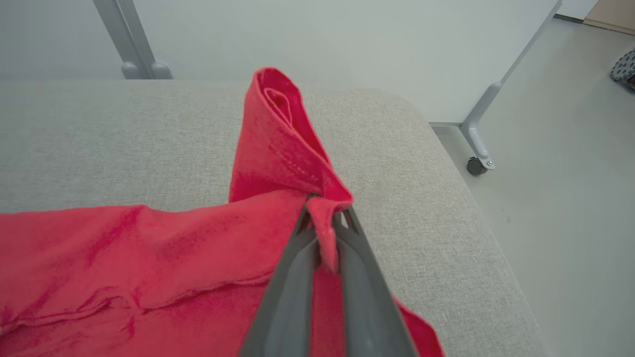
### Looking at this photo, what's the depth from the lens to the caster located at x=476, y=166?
846 mm

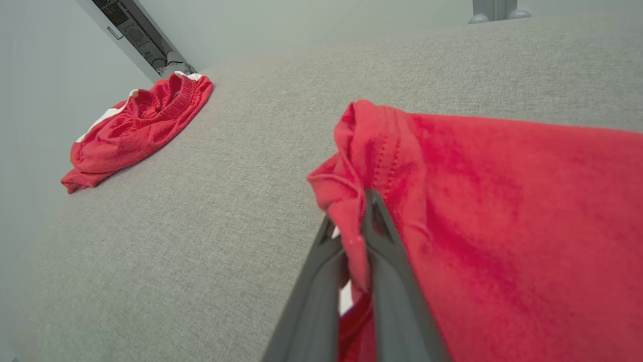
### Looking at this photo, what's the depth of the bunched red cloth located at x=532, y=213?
126 mm

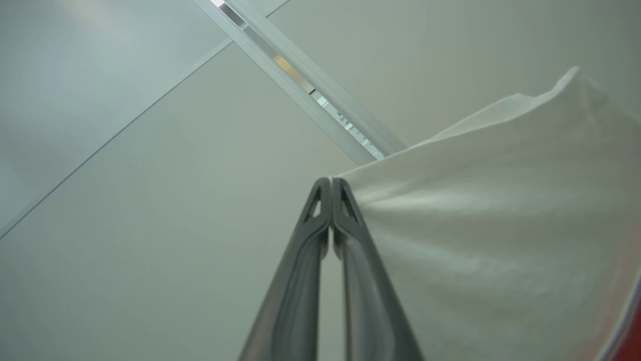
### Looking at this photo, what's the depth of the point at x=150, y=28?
567 mm

